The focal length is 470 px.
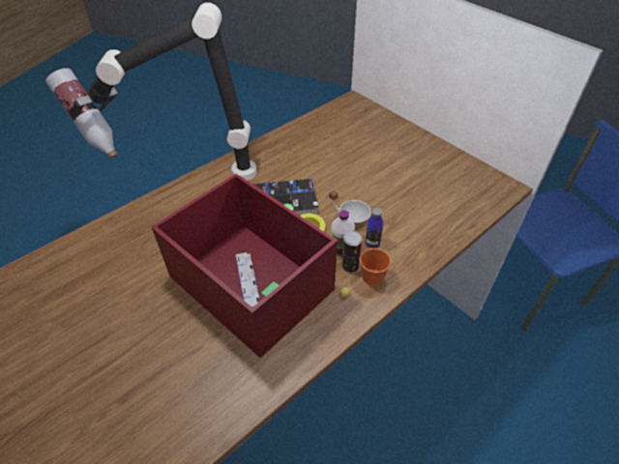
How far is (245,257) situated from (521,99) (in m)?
1.042

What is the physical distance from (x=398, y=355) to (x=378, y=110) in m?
1.120

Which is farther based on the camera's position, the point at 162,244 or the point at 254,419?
the point at 162,244

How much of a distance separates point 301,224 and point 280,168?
0.531 meters

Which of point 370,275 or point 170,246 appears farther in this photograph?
point 370,275

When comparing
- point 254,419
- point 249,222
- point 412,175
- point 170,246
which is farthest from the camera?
point 412,175

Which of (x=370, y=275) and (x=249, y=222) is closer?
(x=370, y=275)

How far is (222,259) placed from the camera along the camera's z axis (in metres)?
1.461

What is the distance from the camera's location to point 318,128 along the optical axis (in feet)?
6.362

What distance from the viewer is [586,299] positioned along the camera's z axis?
2325 mm

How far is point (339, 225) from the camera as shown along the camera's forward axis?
136.8 cm

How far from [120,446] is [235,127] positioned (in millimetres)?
986

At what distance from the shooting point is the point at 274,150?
6.035ft

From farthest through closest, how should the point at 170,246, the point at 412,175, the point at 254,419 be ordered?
the point at 412,175 > the point at 170,246 > the point at 254,419

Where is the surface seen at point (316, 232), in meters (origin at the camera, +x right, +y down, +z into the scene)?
(0.019, 0.001, 1.253)

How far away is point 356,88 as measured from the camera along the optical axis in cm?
212.0

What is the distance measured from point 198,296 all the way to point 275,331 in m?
0.254

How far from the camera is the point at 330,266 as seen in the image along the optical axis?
1271mm

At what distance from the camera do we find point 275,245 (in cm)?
147.2

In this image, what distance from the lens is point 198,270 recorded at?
1178 millimetres

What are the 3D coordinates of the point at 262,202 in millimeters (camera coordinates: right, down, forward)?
(-137, -86, 1373)

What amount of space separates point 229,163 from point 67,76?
1.965 feet

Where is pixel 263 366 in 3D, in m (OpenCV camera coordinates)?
(-0.119, 0.350, 1.219)
